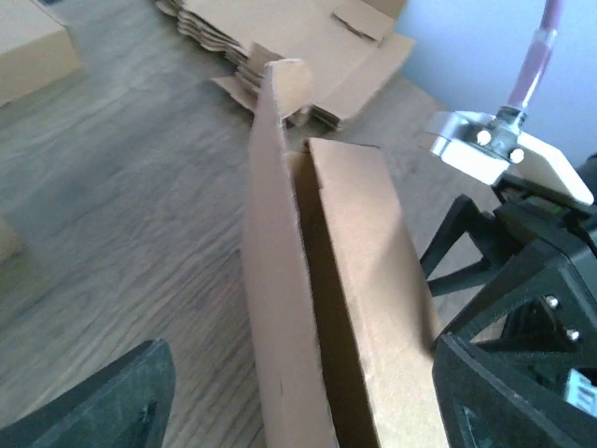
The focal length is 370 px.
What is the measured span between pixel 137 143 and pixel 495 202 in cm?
48.8

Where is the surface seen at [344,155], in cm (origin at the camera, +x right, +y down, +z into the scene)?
(2.7, -4.6, 23.6)

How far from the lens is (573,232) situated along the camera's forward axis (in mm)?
168

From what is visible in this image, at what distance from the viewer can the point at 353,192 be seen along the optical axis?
0.225m

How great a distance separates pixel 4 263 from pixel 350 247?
0.318m

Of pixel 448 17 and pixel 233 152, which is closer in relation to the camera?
pixel 233 152

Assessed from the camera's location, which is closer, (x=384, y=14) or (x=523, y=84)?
(x=523, y=84)

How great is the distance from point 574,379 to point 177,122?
1.847ft

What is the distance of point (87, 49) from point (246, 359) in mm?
425

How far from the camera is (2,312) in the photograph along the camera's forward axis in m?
0.307

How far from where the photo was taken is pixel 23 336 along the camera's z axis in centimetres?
30.4

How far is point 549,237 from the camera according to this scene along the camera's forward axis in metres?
0.166

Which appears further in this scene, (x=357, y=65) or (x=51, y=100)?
(x=357, y=65)

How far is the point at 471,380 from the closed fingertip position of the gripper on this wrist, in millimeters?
40

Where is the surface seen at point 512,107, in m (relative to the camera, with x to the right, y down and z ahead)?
(0.098, -0.056, 0.169)

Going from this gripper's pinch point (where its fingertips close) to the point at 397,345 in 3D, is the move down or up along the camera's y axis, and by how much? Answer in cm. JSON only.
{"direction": "down", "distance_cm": 2.8}

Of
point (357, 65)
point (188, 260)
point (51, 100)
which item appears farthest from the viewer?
point (357, 65)

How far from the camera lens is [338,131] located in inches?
19.81

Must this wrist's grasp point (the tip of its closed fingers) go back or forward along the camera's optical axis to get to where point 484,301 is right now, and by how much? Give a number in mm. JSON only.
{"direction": "forward", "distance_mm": 81}

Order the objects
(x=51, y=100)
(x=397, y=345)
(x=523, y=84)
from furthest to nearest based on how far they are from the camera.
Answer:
(x=51, y=100)
(x=397, y=345)
(x=523, y=84)

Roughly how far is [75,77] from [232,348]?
37.0 cm

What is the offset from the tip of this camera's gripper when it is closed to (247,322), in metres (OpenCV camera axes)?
(-0.054, 0.059, 0.263)

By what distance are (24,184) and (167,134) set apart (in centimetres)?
15.2

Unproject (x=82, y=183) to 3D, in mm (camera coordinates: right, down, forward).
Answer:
(-228, -45, 376)

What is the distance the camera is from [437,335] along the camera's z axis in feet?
0.672

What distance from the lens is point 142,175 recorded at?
1.307 ft

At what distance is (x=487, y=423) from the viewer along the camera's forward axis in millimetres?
73
